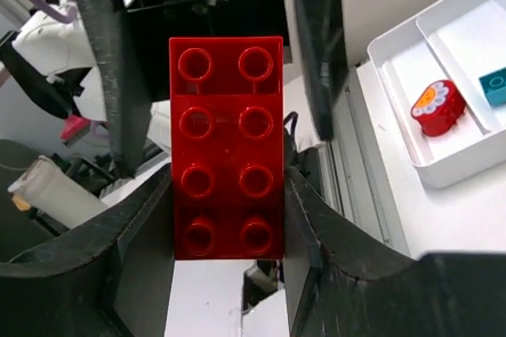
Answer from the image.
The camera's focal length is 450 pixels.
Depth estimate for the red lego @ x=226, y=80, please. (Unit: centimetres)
Its depth is about 12.5 centimetres.

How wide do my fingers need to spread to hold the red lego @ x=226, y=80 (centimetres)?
The red lego @ x=226, y=80: about 3.1 centimetres.

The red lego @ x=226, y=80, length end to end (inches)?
Somewhere around 2.4 inches.

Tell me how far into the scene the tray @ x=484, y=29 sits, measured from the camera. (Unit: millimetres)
It's about 582 millimetres away.

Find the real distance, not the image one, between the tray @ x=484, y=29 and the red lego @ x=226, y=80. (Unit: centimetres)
It's about 56.6 centimetres.

